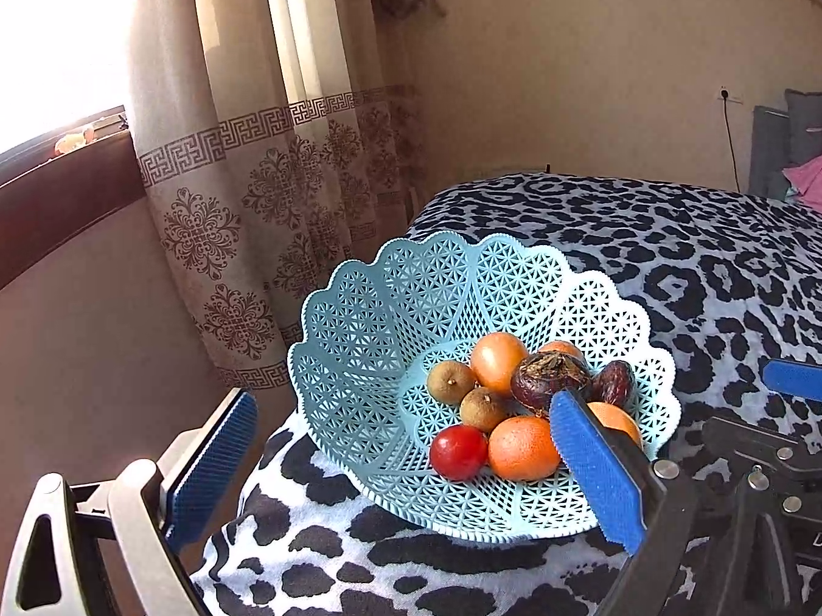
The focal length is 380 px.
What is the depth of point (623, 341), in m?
0.215
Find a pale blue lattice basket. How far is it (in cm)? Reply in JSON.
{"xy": [392, 316], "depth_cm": 25.8}
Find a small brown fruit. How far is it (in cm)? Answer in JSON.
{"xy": [449, 382], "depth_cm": 20.4}
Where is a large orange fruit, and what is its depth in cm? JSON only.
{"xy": [520, 442], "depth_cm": 16.1}
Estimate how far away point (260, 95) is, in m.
0.532
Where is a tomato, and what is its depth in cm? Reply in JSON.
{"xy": [459, 451], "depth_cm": 17.0}
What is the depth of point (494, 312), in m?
0.273
